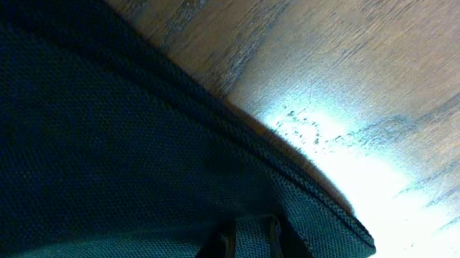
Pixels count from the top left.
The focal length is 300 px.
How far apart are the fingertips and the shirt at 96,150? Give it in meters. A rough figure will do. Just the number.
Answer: 0.05
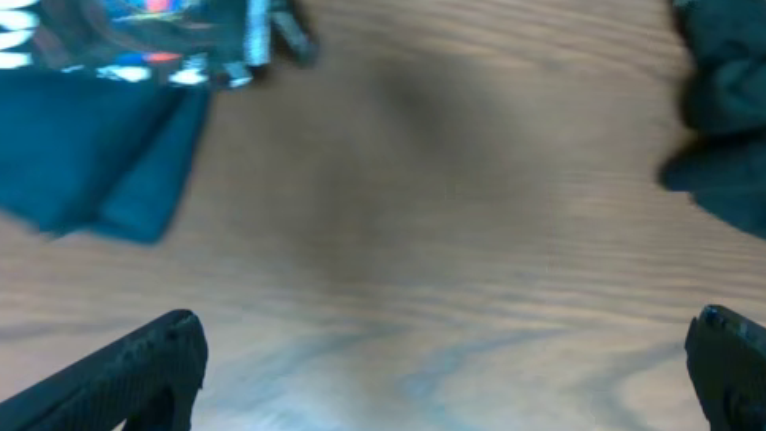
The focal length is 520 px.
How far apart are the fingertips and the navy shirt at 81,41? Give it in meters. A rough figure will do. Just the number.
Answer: 0.24
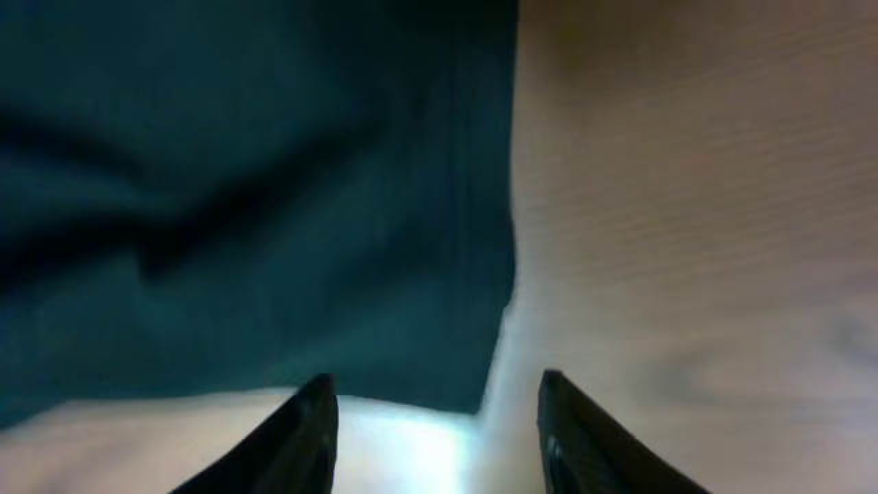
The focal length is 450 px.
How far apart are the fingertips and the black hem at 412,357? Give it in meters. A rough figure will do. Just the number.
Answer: 0.09
